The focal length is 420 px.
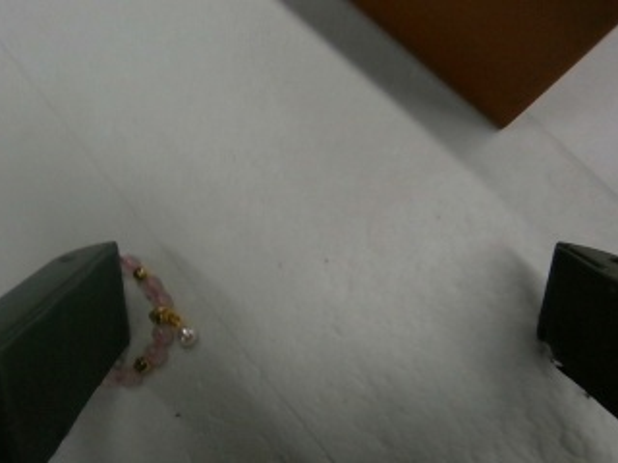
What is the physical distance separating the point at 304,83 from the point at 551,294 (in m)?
0.075

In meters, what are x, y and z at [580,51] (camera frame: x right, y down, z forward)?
(0.050, -0.033, 0.078)

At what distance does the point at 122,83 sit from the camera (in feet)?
0.355

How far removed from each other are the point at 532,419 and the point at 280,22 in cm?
11.5

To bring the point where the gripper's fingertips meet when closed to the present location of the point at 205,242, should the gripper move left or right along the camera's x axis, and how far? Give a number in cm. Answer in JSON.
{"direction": "left", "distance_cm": 2.9}

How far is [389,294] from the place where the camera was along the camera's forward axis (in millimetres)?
98

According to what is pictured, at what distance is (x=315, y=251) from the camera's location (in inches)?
3.94

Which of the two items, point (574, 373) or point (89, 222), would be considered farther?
point (89, 222)

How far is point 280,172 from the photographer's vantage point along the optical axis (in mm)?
104

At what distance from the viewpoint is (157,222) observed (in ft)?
0.329

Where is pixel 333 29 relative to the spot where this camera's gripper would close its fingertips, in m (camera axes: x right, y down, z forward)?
(0.002, -0.061, 0.001)

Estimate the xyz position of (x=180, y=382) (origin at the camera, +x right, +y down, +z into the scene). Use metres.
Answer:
(-0.029, 0.034, 0.092)

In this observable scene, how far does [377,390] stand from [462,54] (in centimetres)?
8.0

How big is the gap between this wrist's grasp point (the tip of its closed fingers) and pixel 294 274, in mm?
16

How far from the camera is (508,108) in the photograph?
0.102m

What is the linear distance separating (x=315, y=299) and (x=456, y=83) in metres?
0.065

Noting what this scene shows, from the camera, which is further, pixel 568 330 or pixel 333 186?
pixel 333 186

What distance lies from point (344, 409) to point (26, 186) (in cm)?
9.3

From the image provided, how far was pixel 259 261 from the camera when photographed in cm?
9.9

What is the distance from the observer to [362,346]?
0.096m

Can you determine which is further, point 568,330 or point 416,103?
point 416,103

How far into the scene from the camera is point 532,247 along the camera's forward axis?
10.2 cm

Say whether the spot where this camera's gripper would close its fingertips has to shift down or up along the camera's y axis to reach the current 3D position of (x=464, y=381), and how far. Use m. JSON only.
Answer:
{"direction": "down", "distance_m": 0.027}

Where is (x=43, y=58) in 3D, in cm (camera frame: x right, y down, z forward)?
(-7.1, -4.6, 10.9)
